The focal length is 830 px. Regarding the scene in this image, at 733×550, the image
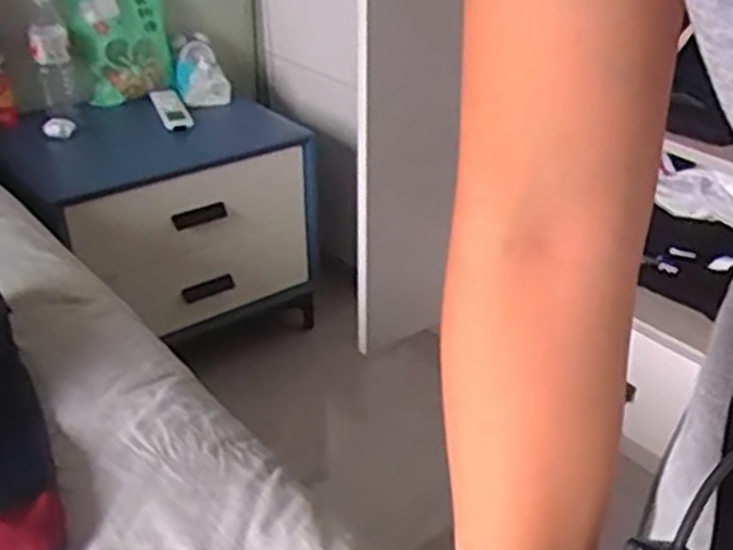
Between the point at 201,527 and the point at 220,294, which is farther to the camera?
the point at 220,294

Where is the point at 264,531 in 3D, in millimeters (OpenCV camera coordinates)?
(-86, 218, 705)

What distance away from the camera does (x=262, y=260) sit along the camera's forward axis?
1.684 meters

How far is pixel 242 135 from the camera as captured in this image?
63.75 inches

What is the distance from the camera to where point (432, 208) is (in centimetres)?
124.2

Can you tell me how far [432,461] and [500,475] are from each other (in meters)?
1.244

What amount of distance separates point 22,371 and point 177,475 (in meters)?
0.245

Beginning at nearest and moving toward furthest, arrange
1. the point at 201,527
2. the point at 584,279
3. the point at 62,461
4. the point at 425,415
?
the point at 584,279 → the point at 201,527 → the point at 62,461 → the point at 425,415

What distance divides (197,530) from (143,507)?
0.197 ft

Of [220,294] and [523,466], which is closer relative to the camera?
[523,466]

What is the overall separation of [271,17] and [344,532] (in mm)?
1382

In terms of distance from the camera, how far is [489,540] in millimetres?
308

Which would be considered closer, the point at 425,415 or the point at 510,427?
the point at 510,427

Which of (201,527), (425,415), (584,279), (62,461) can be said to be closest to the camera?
(584,279)

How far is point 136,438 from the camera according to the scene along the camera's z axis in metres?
0.822

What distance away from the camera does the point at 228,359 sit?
1672 mm

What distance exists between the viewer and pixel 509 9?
25.4 cm

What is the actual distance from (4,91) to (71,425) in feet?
3.177

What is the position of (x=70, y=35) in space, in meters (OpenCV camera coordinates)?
(-0.518, -0.421, 1.559)

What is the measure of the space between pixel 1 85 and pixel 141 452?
1040 millimetres

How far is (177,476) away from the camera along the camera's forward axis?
76.6 centimetres

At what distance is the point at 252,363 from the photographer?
5.565 feet

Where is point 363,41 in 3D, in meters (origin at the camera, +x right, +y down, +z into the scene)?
(-0.001, -0.280, 1.028)
